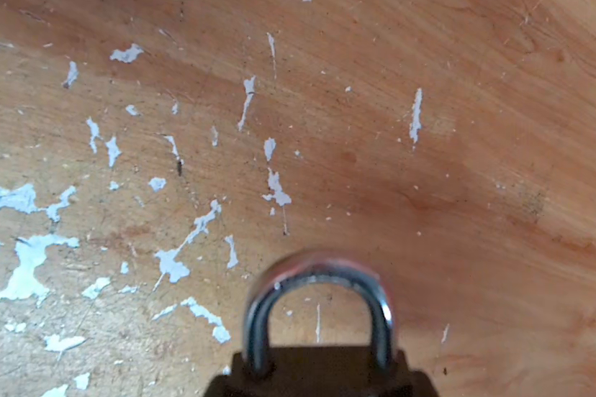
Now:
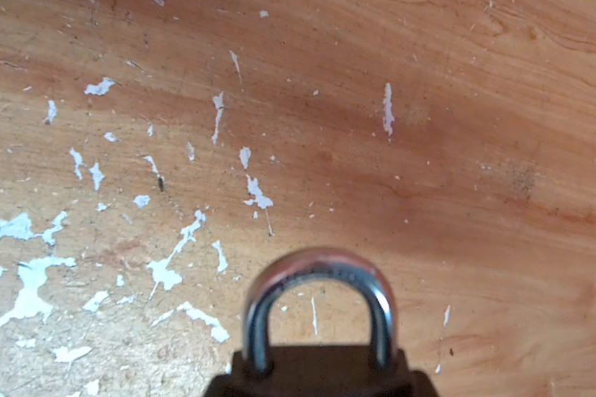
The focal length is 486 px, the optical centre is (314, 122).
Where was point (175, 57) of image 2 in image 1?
[210, 32]
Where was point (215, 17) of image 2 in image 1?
out of view
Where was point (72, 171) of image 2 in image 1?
[87, 143]
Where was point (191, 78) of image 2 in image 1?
[223, 57]
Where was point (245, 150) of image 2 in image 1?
[270, 141]
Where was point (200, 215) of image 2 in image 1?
[216, 205]
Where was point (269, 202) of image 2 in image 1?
[287, 199]
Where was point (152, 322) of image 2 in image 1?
[153, 316]
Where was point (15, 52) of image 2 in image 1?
[39, 3]
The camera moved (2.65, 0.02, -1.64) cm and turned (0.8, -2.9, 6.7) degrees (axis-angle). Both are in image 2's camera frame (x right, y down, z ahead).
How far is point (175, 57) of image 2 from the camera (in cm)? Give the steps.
In image 1: (210, 32)
Lens distortion: small
Without the rotation = (210, 32) rotated by (-0.8, 2.9, -6.7) degrees = (226, 51)
Parallax in x = 226 − 175 = 51 px
Pixels from centre = 226 − 314 = -88 px
Depth = (focal length × move right − pixels from centre × move ahead) ÷ parallax = (486 × 2.65 − (-88) × (-1.64)) ÷ 51 = (1287.9 − 144.32) ÷ 51 = 1143.58 ÷ 51 = 22.4 cm
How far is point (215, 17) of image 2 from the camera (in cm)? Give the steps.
In image 1: out of view, so can't triangulate
Depth by eye ≈ 22.8 cm
